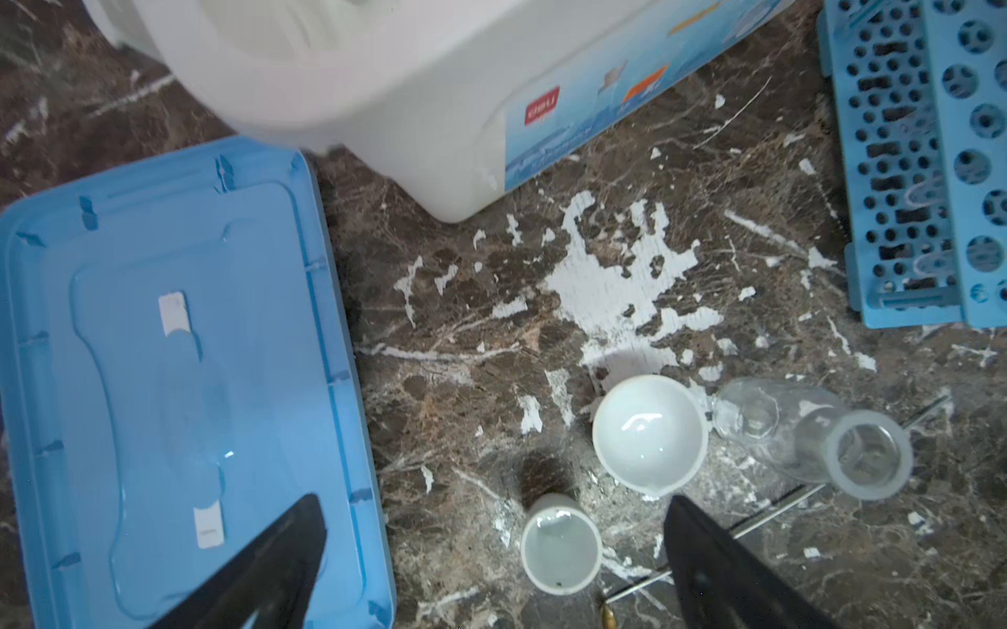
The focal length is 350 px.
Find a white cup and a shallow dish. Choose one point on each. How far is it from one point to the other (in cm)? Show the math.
White cup: pixel (561, 544), depth ≈ 20.8 cm
Shallow dish: pixel (648, 433), depth ≈ 21.3 cm
Difference in the image plane ≈ 8.0 cm
Depth difference = 21.3 - 20.8 = 0.5 cm
Total distance = √(difference in the image plane² + depth difference²) = √(8.0² + 0.5²) = 8.0 cm
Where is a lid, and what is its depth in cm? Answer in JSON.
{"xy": [163, 381], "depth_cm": 24.9}
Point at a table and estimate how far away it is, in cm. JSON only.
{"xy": [446, 337], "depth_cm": 24.0}
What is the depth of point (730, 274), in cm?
22.8
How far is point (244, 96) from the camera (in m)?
0.071
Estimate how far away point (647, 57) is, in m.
0.156
